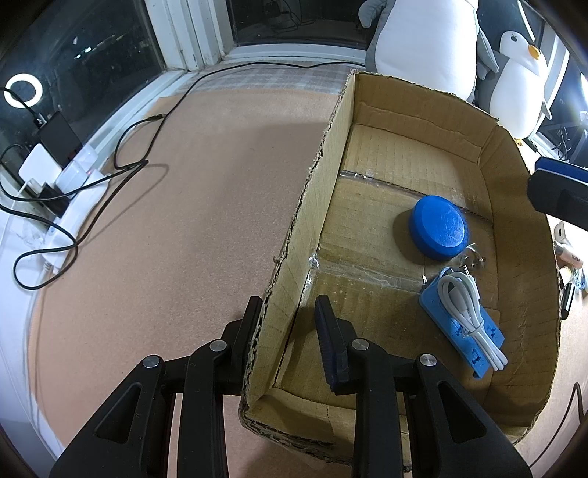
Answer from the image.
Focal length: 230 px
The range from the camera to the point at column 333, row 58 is 30.9 centimeters.
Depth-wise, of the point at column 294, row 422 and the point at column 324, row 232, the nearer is the point at column 294, row 422.
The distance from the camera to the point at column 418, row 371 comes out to 5.9 centimeters.
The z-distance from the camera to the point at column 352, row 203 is 16.2 centimeters.
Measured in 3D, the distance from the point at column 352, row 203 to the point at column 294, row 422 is 14.4 centimeters.
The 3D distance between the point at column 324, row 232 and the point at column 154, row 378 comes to 13.0 centimeters.
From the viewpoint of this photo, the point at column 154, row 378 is 5.5 centimeters away.
